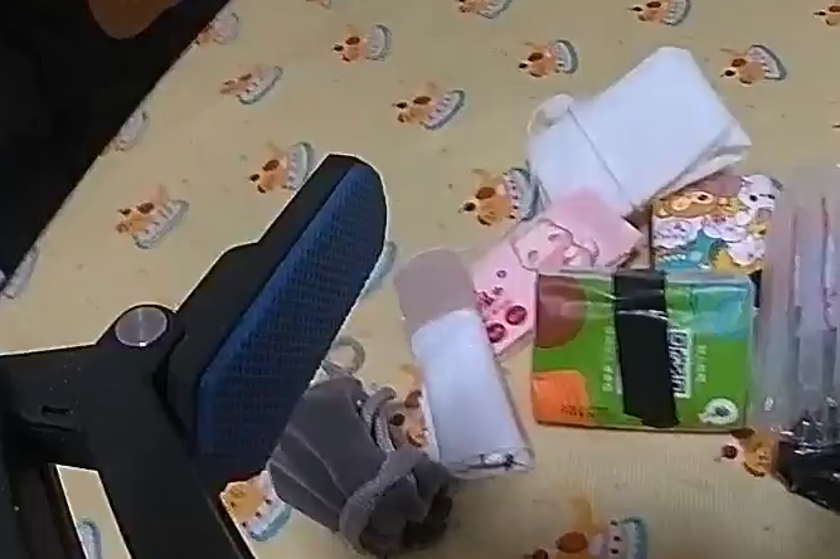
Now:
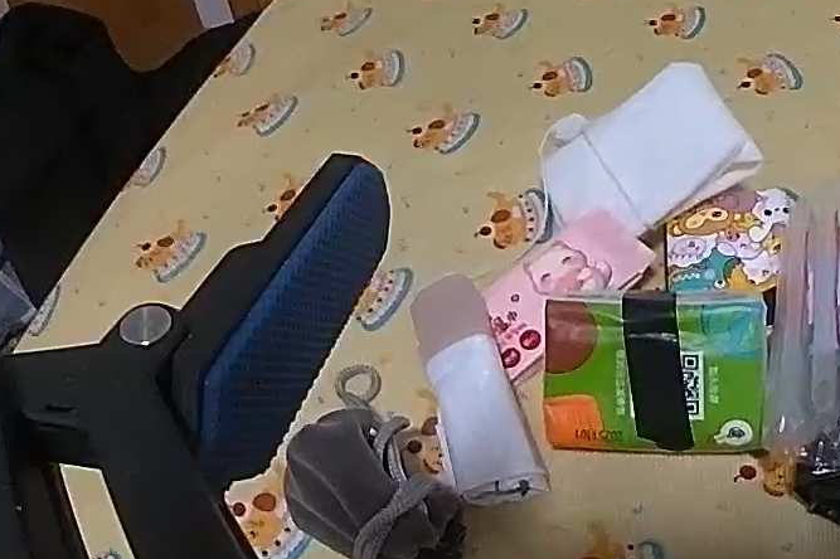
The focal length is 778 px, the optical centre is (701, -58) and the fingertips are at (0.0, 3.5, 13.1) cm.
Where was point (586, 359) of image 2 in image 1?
[574, 334]
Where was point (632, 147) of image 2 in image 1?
[620, 129]
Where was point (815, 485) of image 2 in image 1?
[797, 465]
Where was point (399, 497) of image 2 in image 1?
[386, 469]
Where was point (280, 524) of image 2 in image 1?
[261, 495]
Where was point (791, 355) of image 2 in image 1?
[778, 336]
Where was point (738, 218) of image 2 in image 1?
[724, 202]
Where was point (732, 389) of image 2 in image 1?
[719, 368]
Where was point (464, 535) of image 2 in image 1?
[449, 508]
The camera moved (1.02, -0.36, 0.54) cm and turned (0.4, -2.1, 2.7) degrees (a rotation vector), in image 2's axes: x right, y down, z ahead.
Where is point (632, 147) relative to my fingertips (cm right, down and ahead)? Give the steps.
Same point in image 1: (620, 129)
Lens distortion: small
Without the rotation = (620, 129) rotated by (-0.4, 2.1, -2.7) degrees = (658, 137)
Parallax in x = 658 - 632 = 26 px
Pixels from centre = 658 - 701 = -43 px
Depth = (focal length * move right - pixels from centre * move ahead) / parallax = (778 * 1.02 - (-43) * 0.54) / 26 = (793.56 - (-23.22)) / 26 = 816.78 / 26 = 31.4 cm
Right of the camera ~ -2.9 cm
Down from the camera ~ 8.5 cm
Offset = (right, down, depth) - fingertips = (-2.9, 8.5, 31.4) - (0.0, 3.5, 13.1) = (-2.9, 5.0, 18.3) cm
Between the fingers? no
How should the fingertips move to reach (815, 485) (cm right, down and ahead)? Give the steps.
Same point in image 1: (797, 465)
Lens distortion: significant, but it mostly cancels in the depth
Without the rotation = (797, 465) rotated by (-0.4, 2.1, -2.7) degrees = (852, 470)
Parallax in x = 852 - 815 = 37 px
Pixels from centre = 852 - 701 = 151 px
Depth = (focal length * move right - pixels from centre * move ahead) / parallax = (778 * 1.02 - 151 * 0.54) / 37 = (793.56 - 81.54) / 37 = 712.02 / 37 = 19.2 cm
Right of the camera ~ 3.4 cm
Down from the camera ~ 16.5 cm
Offset = (right, down, depth) - fingertips = (3.4, 16.5, 19.2) - (0.0, 3.5, 13.1) = (3.4, 13.0, 6.1) cm
Between the fingers? no
